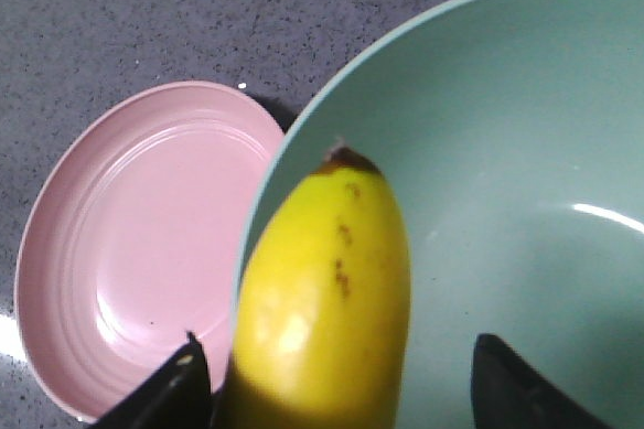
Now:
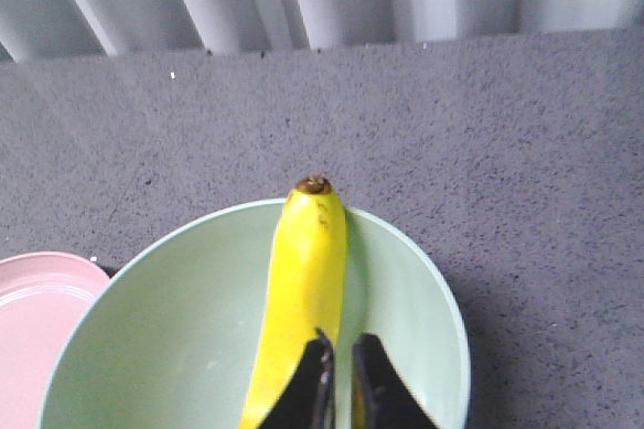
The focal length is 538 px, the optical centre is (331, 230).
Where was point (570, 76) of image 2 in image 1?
out of view
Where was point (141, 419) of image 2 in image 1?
hidden
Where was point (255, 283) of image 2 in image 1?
[496, 126]
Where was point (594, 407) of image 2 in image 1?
out of view
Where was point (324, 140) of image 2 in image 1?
out of view
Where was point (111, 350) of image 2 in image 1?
hidden
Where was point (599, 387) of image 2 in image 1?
out of view
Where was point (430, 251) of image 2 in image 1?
out of view
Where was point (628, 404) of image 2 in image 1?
out of view
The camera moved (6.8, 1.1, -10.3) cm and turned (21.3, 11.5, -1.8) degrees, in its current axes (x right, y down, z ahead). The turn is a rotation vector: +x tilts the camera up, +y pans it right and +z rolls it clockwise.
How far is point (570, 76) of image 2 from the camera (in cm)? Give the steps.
Match in image 1: out of view, so can't triangulate
Estimated depth: about 46.1 cm
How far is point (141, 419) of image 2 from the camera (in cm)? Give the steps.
Match in image 1: hidden, so can't triangulate
Estimated depth: about 29.4 cm
